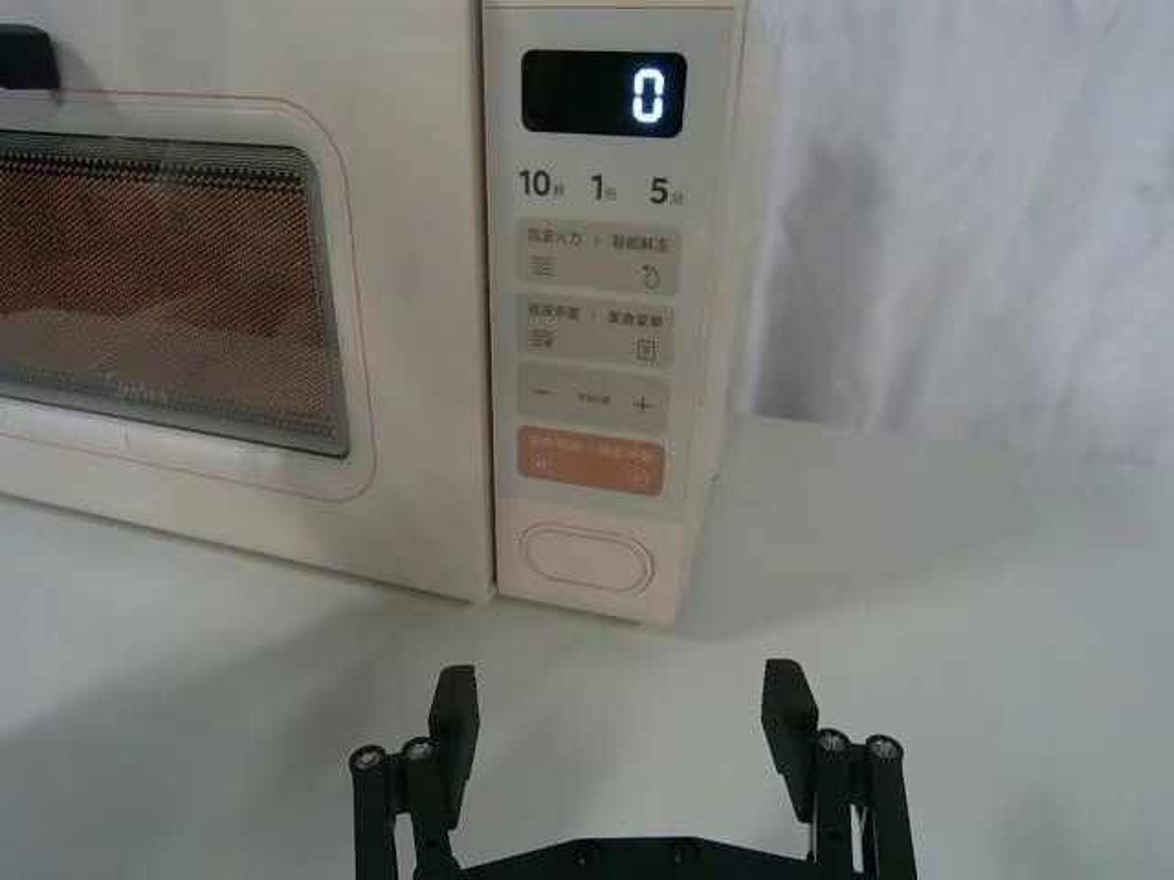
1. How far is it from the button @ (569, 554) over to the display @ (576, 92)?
17.6 centimetres
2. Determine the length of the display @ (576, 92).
5.1 centimetres
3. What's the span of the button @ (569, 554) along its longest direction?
5.6 centimetres
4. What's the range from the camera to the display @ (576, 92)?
22.8 centimetres
